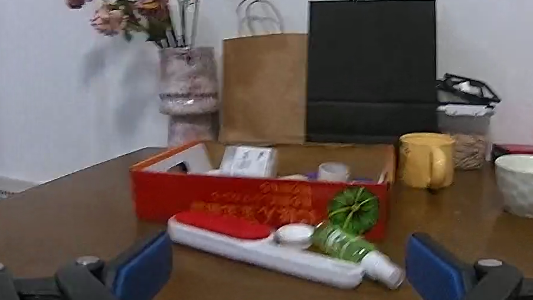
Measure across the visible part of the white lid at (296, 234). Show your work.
Actual span ≈ 4.1 cm
Edge pixels: (276, 230), (311, 238)
Apparent span = sqrt((311 - 276)^2 + (238 - 230)^2) = 36 px
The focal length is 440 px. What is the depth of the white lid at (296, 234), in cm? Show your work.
Depth = focal length * actual span / apparent span = 440 * 4.1 / 36 = 50.1 cm
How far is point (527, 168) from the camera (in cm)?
60.3
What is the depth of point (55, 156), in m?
1.233
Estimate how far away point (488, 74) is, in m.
0.868
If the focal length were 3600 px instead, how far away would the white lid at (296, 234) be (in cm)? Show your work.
Depth = focal length * actual span / apparent span = 3600 * 4.1 / 36 = 410.0 cm
